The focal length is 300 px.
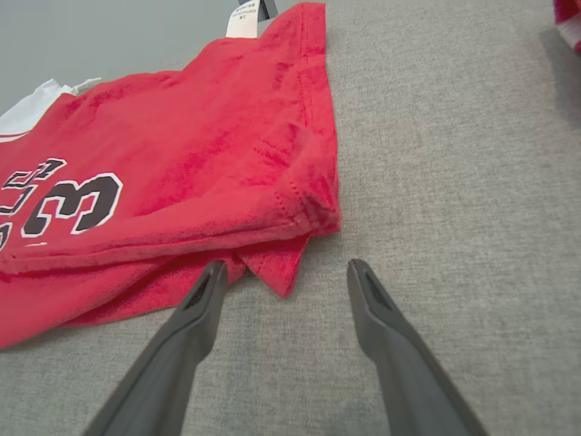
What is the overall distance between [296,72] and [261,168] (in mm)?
94

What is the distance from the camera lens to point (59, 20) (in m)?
0.608

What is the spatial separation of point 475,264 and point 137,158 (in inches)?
7.76

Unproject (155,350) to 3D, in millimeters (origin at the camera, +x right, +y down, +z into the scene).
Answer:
(-33, 32, 68)

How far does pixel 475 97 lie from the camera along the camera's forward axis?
14.5cm

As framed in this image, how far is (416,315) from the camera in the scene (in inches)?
3.92

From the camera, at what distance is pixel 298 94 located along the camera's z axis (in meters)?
0.185

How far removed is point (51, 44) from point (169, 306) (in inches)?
32.06

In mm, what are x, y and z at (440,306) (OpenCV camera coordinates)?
(51, 30, 100)

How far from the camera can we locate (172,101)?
228 millimetres

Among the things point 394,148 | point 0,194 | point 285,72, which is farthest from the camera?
point 0,194

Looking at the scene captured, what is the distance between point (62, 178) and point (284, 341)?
0.694 feet

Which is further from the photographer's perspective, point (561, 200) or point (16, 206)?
point (16, 206)

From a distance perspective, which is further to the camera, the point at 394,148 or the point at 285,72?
the point at 285,72

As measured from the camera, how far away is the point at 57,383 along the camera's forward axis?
12.7 cm

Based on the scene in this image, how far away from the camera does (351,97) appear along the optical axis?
17.1 centimetres

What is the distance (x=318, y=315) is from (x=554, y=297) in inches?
3.04

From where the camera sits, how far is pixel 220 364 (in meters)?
0.107

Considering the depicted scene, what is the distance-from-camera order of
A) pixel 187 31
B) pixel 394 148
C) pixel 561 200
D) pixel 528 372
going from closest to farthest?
pixel 528 372 < pixel 561 200 < pixel 394 148 < pixel 187 31

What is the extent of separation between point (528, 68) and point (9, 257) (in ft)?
0.950

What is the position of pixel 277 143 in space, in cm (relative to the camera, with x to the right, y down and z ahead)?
(-0.6, -3.4, 14.1)

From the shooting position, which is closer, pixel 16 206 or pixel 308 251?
pixel 308 251

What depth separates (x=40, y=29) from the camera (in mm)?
623
